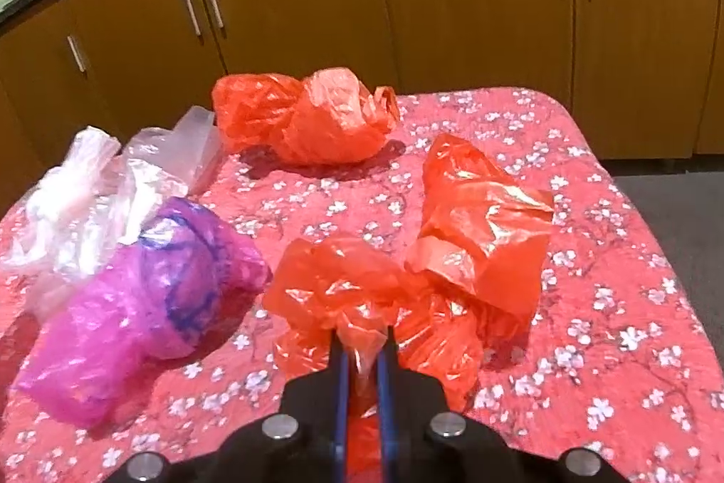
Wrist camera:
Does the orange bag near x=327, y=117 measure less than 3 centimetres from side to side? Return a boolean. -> false
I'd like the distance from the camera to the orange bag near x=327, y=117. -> Maybe 0.244 metres.
